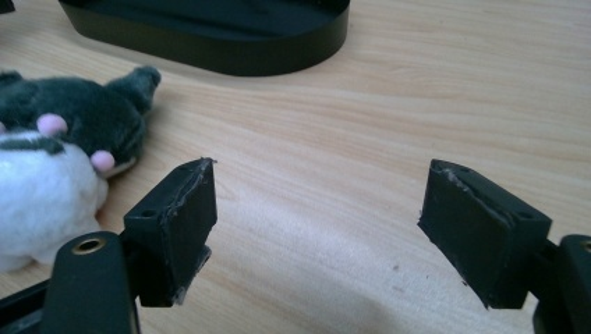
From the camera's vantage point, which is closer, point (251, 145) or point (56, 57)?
point (251, 145)

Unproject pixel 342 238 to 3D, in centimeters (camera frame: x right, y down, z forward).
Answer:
(2.2, 3.4, 14.2)

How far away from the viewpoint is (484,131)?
185 millimetres

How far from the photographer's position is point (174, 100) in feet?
0.706

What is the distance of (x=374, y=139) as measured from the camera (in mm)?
183

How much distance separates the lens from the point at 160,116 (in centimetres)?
20.4

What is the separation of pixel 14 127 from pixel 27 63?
17.9 cm

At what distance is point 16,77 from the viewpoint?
0.178 meters

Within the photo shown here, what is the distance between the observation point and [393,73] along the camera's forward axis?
22.9 centimetres

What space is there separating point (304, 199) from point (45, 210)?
0.108 metres

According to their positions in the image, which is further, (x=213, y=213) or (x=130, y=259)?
(x=213, y=213)

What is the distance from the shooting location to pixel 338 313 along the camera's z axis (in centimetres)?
12.1

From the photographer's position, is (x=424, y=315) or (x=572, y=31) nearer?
(x=424, y=315)

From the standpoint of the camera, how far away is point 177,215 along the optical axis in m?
0.071

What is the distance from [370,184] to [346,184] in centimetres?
1.3

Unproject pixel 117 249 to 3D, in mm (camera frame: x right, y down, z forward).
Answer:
(-36, 17, 61)

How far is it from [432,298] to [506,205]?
7.2 cm

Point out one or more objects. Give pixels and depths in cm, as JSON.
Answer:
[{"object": "plush toy", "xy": [62, 146], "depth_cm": 12.7}]
